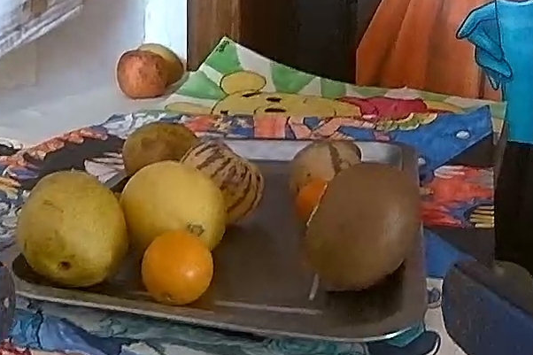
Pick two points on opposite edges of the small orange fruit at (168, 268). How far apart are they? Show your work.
Actual size ≈ 3.3 cm
Opposite edges: (141, 268), (213, 268)
Apparent size = 213 - 141 = 72 px
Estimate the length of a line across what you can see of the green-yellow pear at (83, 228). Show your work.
Actual size ≈ 5.3 cm
Opposite edges: (17, 228), (127, 228)
Apparent size = 127 - 17 = 110 px
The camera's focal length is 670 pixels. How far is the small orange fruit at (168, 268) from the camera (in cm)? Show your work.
Depth = focal length · actual size / apparent size = 670 · 3.3 / 72 = 30.7 cm
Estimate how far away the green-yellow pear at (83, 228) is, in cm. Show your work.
Depth = focal length · actual size / apparent size = 670 · 5.3 / 110 = 32.3 cm
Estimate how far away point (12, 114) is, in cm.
69.2
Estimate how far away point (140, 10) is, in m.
0.901
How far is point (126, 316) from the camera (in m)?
0.288
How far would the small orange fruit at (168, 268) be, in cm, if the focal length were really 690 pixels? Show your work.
Depth = focal length · actual size / apparent size = 690 · 3.3 / 72 = 31.6 cm
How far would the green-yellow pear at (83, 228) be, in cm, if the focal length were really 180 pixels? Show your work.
Depth = focal length · actual size / apparent size = 180 · 5.3 / 110 = 8.7 cm
